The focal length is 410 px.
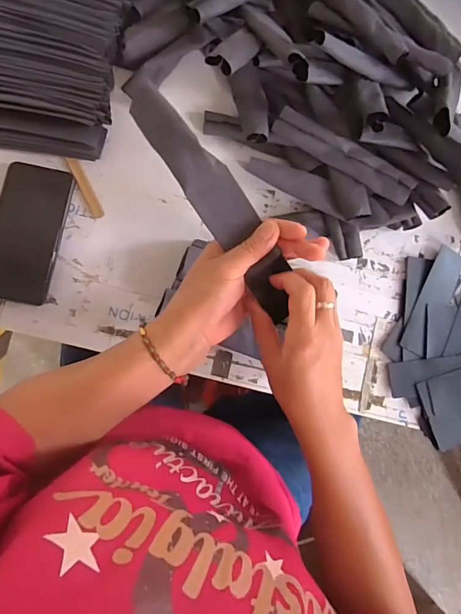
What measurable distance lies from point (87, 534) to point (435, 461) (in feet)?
4.599

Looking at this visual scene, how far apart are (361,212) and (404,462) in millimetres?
1154

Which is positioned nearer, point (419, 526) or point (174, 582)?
point (174, 582)

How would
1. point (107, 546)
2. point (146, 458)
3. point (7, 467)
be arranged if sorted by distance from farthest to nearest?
point (146, 458) → point (7, 467) → point (107, 546)

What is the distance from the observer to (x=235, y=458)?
447 mm

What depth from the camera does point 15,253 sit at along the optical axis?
1.572 ft

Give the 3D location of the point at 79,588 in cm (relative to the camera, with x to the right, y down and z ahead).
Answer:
(-8.0, 14.8, 22.2)

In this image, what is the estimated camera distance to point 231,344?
1.674 feet

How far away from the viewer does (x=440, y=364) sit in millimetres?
556

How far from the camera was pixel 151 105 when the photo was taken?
344 mm

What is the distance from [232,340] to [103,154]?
0.935 feet

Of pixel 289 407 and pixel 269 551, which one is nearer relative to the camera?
pixel 269 551

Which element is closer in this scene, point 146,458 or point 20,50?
point 146,458

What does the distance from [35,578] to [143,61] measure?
1.775 ft

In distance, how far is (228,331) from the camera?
1.246 feet

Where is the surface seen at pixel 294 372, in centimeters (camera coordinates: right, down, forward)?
(5.4, 5.4, 35.1)

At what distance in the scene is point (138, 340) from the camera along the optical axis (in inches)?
13.88

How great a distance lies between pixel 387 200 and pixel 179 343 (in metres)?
0.337

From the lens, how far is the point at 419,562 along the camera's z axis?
4.437 ft

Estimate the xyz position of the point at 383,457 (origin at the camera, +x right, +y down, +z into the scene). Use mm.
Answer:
(471, 463, 1304)

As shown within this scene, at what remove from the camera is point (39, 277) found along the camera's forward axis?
48.4 centimetres

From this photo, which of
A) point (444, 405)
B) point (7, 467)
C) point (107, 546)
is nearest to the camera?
point (107, 546)

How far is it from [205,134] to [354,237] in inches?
9.23
